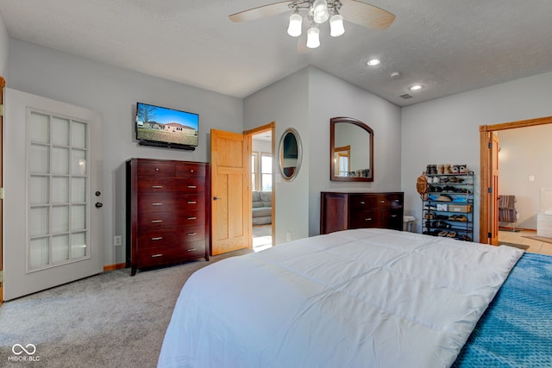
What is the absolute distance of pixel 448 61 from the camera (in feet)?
9.87

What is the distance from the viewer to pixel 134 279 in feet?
9.14

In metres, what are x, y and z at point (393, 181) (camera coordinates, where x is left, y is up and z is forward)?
(-2.21, 0.05, 4.56)

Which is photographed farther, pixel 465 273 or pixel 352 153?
pixel 352 153

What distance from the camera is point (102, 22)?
92.7 inches

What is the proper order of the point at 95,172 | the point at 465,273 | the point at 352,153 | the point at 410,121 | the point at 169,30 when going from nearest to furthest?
the point at 465,273 < the point at 169,30 < the point at 95,172 < the point at 352,153 < the point at 410,121

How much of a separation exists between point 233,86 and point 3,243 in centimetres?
322

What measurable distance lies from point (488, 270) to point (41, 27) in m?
4.02

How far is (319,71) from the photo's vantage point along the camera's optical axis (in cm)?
327

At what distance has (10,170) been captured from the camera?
7.59 feet

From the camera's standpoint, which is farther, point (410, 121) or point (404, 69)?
point (410, 121)

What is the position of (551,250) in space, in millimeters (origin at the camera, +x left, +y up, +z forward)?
(-4522, -1090, 3984)

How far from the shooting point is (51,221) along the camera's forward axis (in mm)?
2621

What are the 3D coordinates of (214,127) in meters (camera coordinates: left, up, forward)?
(1.04, 0.94, 4.09)

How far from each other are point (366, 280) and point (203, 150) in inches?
140

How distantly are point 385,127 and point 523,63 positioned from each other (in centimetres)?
182

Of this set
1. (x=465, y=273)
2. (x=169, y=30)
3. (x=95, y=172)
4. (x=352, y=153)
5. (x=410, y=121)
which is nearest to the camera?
(x=465, y=273)

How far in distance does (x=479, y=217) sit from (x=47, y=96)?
6.15 meters

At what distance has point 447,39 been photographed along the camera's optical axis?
255cm

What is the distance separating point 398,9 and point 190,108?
2.99m

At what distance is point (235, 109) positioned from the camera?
14.2ft

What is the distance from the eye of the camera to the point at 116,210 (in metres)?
3.21

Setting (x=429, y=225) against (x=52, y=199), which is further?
(x=429, y=225)
